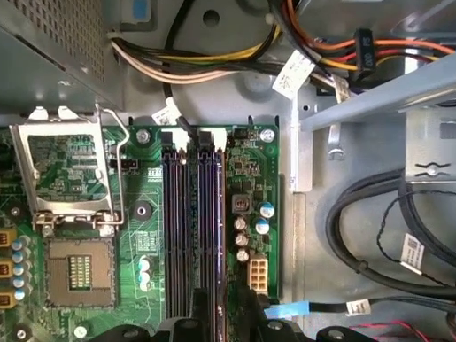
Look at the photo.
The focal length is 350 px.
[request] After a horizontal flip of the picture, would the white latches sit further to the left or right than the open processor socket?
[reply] left
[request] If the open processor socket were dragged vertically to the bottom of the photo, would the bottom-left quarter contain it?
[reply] yes
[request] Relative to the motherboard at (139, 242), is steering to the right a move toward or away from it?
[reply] away from
